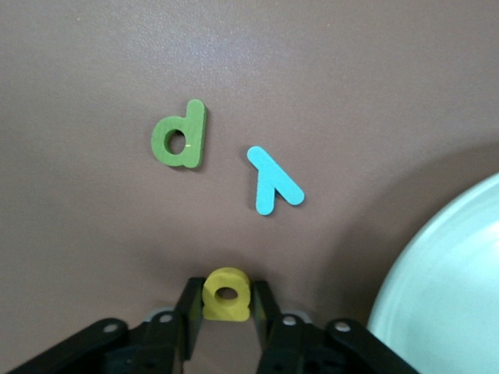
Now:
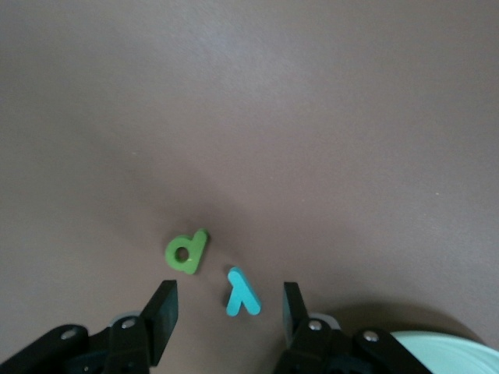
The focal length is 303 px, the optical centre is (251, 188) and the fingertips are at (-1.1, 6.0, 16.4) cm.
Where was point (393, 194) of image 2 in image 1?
out of view
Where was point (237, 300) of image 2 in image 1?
[268, 188]
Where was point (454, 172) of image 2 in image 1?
out of view
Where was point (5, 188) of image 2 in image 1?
out of view
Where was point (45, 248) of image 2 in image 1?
out of view
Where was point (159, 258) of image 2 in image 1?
[145, 155]
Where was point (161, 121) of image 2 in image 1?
out of view
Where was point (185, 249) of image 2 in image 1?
[177, 133]
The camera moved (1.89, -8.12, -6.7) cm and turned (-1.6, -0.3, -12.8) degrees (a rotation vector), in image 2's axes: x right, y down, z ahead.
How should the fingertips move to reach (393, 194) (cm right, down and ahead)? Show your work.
Same point in image 1: out of view, so can't triangulate
Depth by eye ≈ 19.9 cm
Right of the camera = (x - centre x) · depth / focal length = (393 - 251) · 19.9 / 303 = 9.3 cm
Down from the camera = (y - centre y) · depth / focal length = (194 - 188) · 19.9 / 303 = 0.4 cm
From the fingertips = (right, down, depth) - fingertips = (9.3, 0.4, 19.9) - (-1.1, 6.0, 16.4) = (10.4, -5.6, 3.5) cm
Between the fingers? no
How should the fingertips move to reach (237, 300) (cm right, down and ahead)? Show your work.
Same point in image 1: (268, 188)
Lens distortion: small
Without the rotation = (268, 188) rotated by (1.6, 0.3, 12.8) degrees = (270, 184)
Parallax in y = 184 - 300 = -116 px
Pixels from centre = 184 - 188 = -4 px
Depth = (focal length · move down - pixels from centre · move ahead) / parallax = (303 · (-8.12) - (-4) · (-6.7)) / (-116) = (-2460.36 - 26.8) / (-116) = -2487.16 / (-116) = 21.4 cm
Right of the camera ≈ -1.0 cm
Down from the camera ≈ 8.1 cm
From the fingertips = (right, down, depth) - fingertips = (-1.0, 8.1, 21.4) - (-1.1, 6.0, 16.4) = (0.1, 2.1, 5.0) cm
Between the fingers? no
